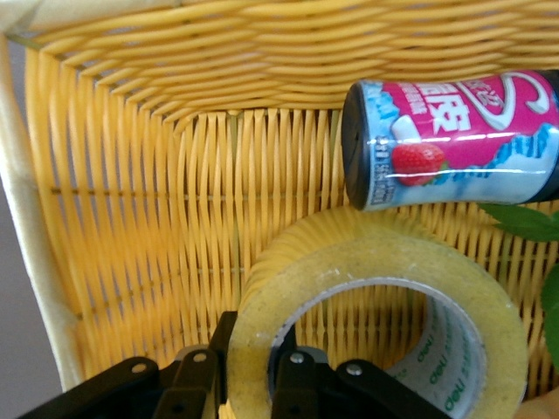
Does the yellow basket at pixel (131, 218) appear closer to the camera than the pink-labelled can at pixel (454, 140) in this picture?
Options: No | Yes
No
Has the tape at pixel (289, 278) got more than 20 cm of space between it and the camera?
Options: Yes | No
No
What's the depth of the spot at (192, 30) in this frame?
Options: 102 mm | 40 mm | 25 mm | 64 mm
102 mm
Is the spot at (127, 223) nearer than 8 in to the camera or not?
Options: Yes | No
Yes
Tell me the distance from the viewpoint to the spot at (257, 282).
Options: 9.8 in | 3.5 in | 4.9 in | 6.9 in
4.9 in
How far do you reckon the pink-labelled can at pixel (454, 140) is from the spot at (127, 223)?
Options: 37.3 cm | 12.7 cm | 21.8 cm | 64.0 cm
12.7 cm
